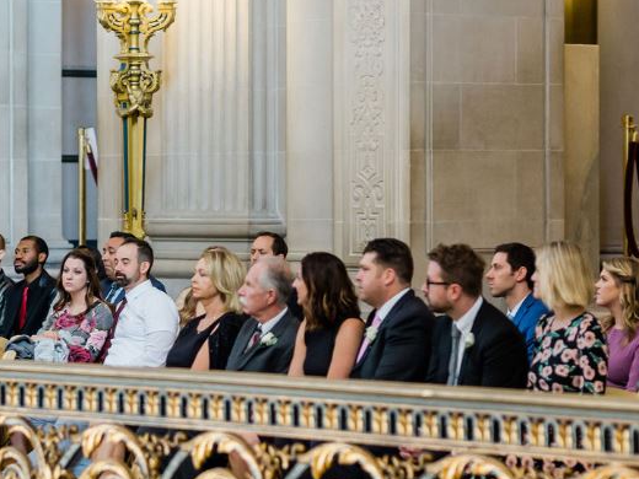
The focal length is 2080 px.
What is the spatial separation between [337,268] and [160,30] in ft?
23.2

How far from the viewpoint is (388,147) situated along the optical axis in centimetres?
1387

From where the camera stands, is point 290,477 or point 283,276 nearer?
point 290,477

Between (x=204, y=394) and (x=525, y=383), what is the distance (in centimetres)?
181

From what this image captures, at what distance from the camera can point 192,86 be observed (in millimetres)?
14897

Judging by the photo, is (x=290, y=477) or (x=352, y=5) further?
(x=352, y=5)

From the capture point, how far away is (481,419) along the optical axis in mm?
6068

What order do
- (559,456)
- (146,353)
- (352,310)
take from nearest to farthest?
(559,456) < (352,310) < (146,353)

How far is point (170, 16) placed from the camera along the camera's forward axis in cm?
1474

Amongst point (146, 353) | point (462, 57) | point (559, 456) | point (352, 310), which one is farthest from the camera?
point (462, 57)

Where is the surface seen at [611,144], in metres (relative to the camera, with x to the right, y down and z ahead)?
(2.70, -0.88, 19.48)

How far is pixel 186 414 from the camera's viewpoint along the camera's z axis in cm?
669

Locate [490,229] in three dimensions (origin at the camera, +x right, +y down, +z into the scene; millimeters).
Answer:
(1156, -71, 14167)

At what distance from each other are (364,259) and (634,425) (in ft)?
8.40

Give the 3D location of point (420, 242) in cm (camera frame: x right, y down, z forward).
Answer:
(67, 2, 1386)

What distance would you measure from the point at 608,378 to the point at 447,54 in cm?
436

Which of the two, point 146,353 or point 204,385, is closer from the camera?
point 204,385

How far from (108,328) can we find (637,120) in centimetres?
887

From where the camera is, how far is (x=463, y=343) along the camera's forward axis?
804cm

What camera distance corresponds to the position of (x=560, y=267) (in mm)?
9093

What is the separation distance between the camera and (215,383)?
21.7 feet

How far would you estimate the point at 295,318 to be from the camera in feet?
28.5

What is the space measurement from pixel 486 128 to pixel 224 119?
1.91 metres
